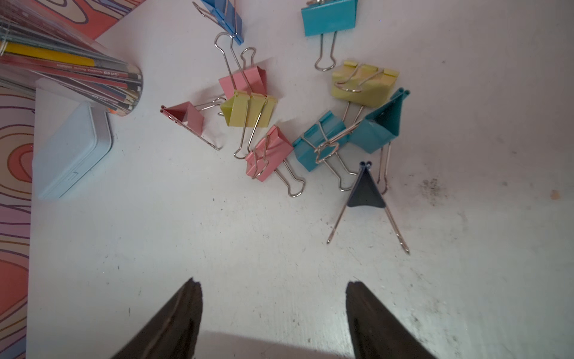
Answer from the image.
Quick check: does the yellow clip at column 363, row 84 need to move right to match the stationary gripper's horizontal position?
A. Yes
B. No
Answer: B
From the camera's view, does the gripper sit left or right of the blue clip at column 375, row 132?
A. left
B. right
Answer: A
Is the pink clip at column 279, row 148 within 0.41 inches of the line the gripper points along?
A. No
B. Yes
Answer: A
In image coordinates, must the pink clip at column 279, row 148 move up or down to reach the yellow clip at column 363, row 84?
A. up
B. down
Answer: A
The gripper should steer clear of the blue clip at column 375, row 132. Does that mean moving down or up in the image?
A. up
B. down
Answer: B
